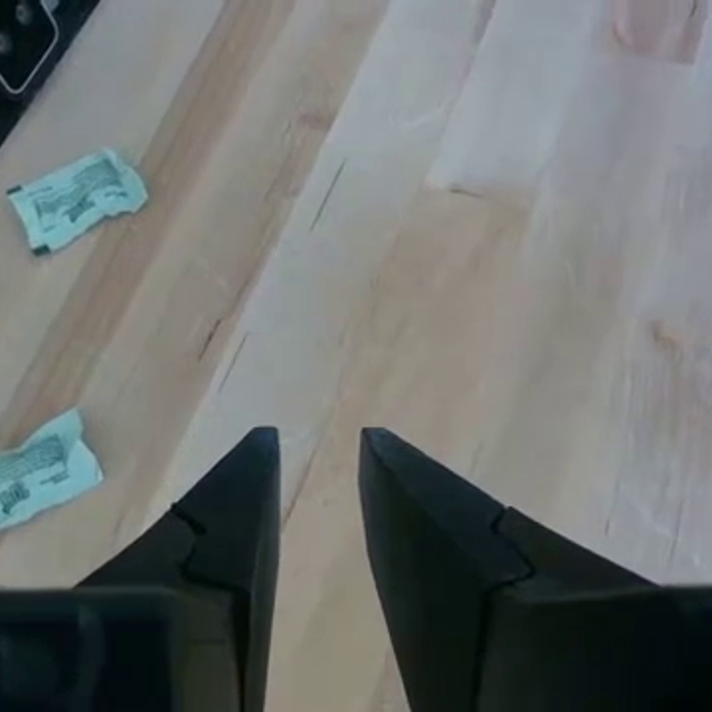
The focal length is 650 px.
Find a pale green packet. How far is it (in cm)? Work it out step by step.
Pixel: (34, 475)
Edges: (4, 451), (35, 513)
Apparent span = √((35 − 4)² + (513 − 451)²) = 69 px
Actual span ≈ 2.5 cm
Distance = focal length × actual span ÷ apparent span = 650 × 2.5 ÷ 69 = 23.6 cm
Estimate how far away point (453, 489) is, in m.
0.08
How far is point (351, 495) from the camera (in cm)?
21.6
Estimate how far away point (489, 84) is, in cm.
27.5
